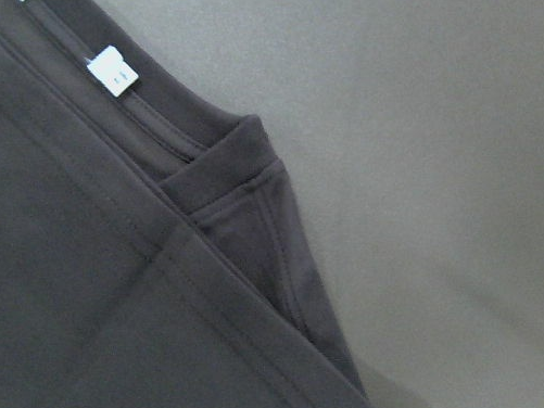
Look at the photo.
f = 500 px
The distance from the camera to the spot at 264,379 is 7 inches.
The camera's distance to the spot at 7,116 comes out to 8 inches.
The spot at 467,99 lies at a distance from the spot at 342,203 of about 2 inches.
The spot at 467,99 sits 7 inches from the camera.
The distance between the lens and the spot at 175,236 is 7 inches.
